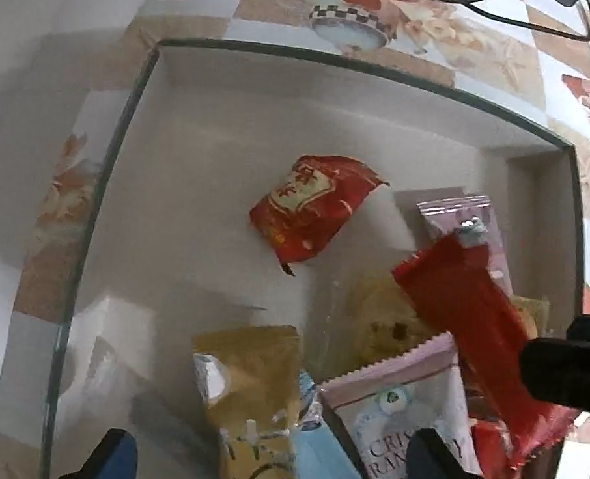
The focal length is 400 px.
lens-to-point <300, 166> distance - 15.4cm
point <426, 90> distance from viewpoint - 17.4cm
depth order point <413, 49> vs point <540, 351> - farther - Point <413, 49>
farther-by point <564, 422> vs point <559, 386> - 2.5cm
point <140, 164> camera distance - 18.0cm
